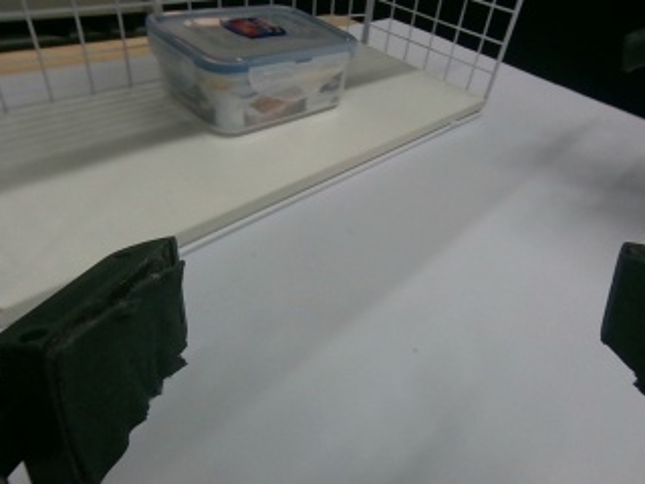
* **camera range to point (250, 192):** 24.6 centimetres
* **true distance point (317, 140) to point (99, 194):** 13.8 centimetres
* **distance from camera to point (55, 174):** 23.6 centimetres
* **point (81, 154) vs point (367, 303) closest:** point (367, 303)
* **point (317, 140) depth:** 29.9 centimetres
